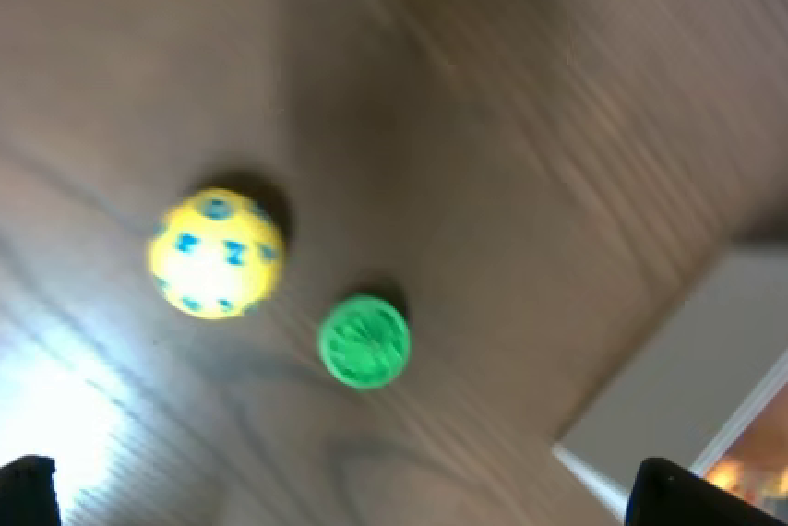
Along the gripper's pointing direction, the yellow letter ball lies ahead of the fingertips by 188 millimetres.
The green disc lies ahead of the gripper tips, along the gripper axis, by 221 millimetres.
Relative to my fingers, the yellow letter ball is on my left.
